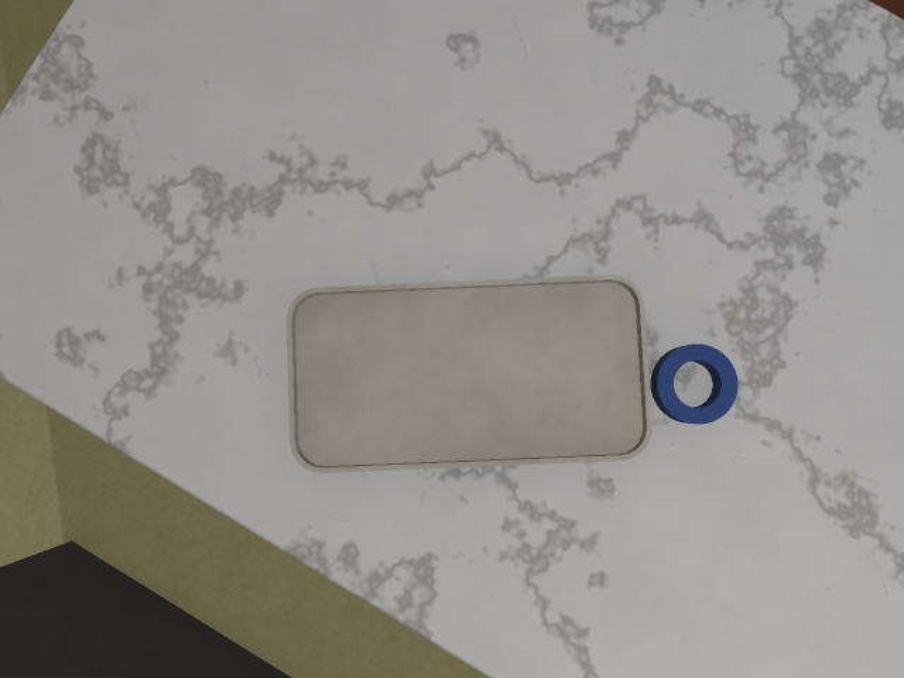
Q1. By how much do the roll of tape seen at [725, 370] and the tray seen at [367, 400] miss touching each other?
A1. about 0.4 cm

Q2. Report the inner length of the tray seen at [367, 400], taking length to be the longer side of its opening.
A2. about 23.7 cm

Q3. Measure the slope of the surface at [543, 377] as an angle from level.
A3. about 0 deg

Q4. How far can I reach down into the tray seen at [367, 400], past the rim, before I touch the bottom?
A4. about 1.2 cm

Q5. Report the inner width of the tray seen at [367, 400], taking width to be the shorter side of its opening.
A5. about 11.9 cm

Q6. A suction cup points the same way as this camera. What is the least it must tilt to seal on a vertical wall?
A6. about 86 deg

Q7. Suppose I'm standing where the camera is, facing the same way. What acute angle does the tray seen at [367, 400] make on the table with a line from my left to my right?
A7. about 2 deg

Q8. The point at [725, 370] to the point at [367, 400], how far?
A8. about 24.3 cm

